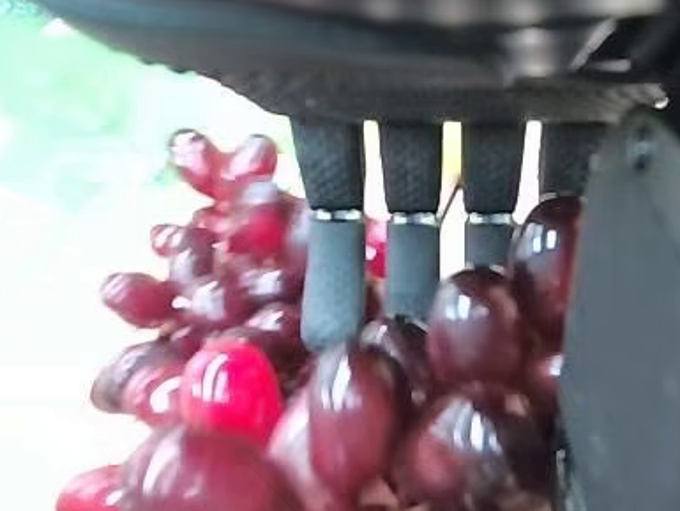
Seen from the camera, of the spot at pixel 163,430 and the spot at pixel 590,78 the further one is the spot at pixel 163,430.
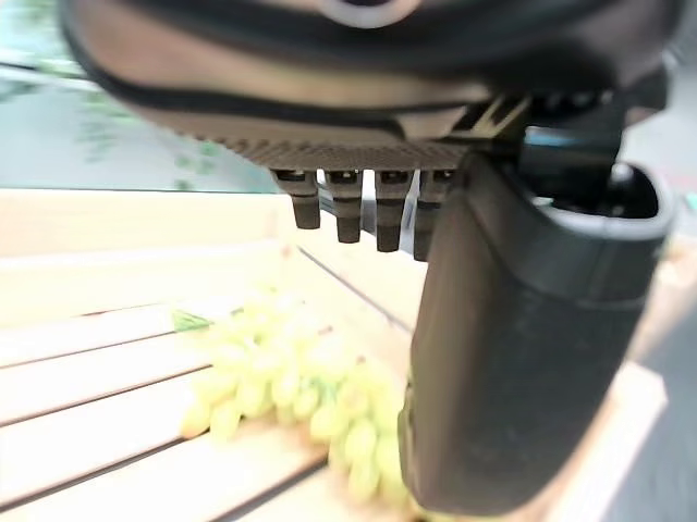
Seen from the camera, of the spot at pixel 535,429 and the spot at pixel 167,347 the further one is the spot at pixel 167,347.
